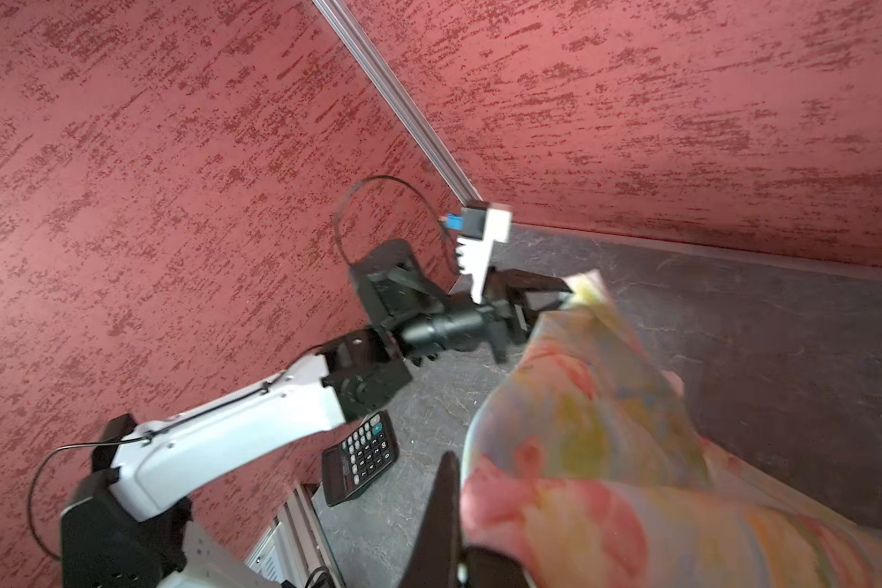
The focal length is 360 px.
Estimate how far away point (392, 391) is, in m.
0.375
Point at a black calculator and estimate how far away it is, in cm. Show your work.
Pixel: (360, 456)
Opposite edges: (323, 487), (394, 434)
Size in pixels = √((394 − 323)² + (487 − 434)²) = 89 px
Physical size ≈ 16.1 cm
Distance from the camera = focal length × physical size ÷ size in pixels = 360 × 16.1 ÷ 89 = 65.1 cm
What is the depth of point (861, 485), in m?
0.340
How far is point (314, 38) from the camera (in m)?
0.666
